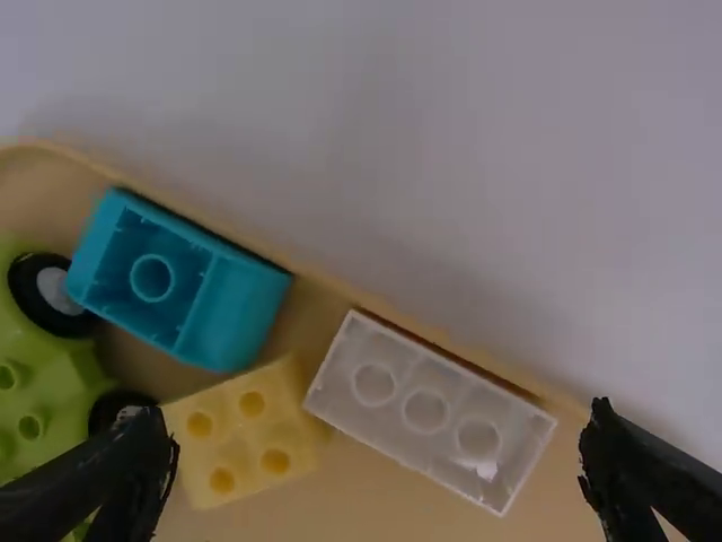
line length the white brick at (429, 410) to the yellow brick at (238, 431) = 0.053 m
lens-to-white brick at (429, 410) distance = 0.123 m
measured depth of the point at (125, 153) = 0.145 m
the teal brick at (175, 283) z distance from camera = 0.119 m
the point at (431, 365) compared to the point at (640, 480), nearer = The point at (640, 480)
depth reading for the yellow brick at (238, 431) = 0.120 m
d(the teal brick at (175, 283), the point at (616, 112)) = 0.134 m
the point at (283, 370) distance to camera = 0.122 m
